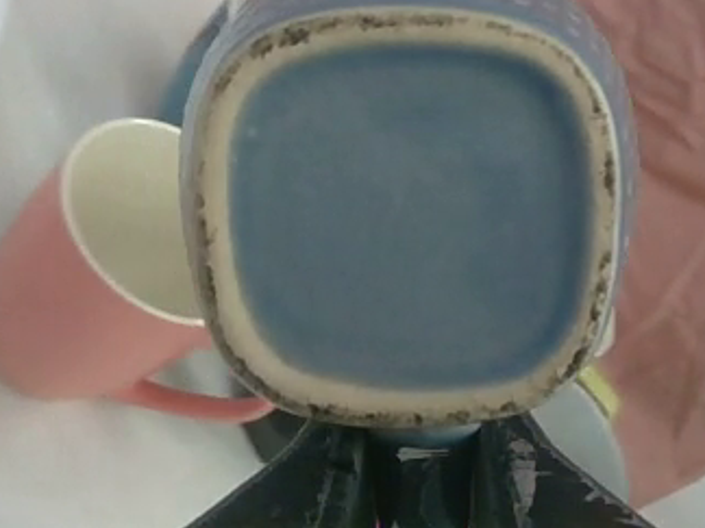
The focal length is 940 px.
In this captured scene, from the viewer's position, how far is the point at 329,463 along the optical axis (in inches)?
4.00

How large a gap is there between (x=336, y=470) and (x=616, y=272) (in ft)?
0.12

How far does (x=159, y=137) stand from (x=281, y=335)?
265 millimetres

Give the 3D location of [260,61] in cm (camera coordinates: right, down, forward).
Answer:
(-0.8, -1.8, 8.7)

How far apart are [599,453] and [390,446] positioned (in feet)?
1.17

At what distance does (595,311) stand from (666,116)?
0.50 m

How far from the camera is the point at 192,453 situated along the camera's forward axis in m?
0.41

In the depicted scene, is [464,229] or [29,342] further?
[29,342]

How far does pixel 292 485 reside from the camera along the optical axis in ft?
0.32

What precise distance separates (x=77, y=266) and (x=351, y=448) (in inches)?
8.47

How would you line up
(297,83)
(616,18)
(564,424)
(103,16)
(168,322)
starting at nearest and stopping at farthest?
(297,83), (168,322), (564,424), (103,16), (616,18)

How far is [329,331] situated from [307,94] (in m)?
0.02

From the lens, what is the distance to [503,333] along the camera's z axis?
0.09 metres

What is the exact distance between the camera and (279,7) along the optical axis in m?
0.09

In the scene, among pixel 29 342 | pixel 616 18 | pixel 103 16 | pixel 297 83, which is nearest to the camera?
pixel 297 83

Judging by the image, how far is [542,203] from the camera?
0.09 m

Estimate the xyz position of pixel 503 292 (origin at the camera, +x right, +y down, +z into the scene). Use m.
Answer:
(0.015, 0.003, 0.093)

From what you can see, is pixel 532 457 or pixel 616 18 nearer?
pixel 532 457

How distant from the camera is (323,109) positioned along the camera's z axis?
0.09 m

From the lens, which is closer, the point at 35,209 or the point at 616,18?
the point at 35,209

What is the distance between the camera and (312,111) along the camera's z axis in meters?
0.09

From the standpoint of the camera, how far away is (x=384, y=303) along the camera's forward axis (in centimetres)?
9.4

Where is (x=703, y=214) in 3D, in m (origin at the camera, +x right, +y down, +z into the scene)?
(0.220, -0.031, 0.570)
